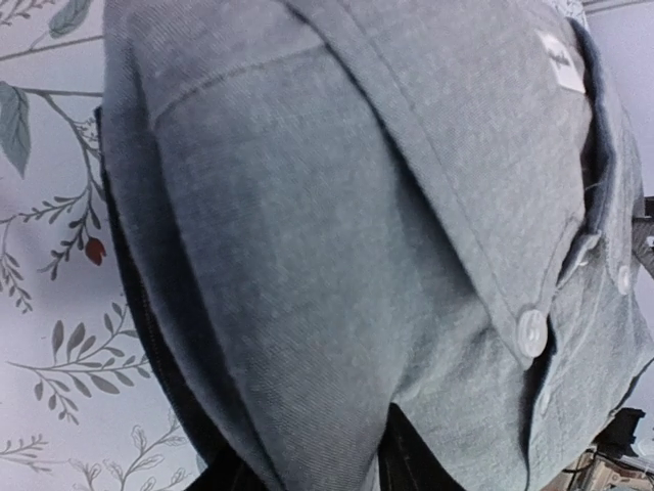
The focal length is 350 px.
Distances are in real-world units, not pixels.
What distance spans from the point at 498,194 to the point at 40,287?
0.510 ft

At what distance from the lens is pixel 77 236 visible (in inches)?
4.37

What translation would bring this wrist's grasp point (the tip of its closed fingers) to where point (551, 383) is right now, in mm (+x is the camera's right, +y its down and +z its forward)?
(96, 9, 25)

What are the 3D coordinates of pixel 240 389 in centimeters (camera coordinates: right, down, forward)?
(-1.4, 2.5, 5.5)

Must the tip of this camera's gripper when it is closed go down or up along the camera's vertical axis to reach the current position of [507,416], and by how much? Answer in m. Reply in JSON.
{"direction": "down", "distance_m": 0.019}

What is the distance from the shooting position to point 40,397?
102 millimetres

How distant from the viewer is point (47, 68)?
0.10m

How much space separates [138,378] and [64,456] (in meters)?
0.06

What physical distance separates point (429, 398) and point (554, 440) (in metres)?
0.09

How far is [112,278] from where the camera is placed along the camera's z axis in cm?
12.0

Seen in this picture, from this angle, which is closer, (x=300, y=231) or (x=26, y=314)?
(x=300, y=231)

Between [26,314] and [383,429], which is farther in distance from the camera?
[26,314]

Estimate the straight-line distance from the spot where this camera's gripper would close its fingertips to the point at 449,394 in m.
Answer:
0.04

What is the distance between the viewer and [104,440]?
117mm

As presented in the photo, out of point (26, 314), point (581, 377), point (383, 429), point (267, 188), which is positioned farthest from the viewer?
point (581, 377)

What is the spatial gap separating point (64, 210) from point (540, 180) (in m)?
0.16

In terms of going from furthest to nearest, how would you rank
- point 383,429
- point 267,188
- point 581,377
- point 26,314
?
1. point 581,377
2. point 26,314
3. point 383,429
4. point 267,188

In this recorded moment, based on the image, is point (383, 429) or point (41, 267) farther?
point (41, 267)

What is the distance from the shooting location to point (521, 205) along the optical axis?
0.08 meters

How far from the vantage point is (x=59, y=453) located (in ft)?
0.34

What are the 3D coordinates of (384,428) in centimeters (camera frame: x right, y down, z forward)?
(1.5, 4.7, 7.8)

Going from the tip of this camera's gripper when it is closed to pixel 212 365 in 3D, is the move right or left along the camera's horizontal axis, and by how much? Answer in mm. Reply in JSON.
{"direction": "left", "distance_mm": 20}

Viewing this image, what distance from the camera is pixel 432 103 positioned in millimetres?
62

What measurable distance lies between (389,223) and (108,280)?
0.367 feet

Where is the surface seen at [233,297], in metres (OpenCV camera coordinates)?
(-0.014, 0.009, 0.052)

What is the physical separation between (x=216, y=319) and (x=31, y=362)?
12.0 centimetres

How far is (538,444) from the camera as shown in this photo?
12.0cm
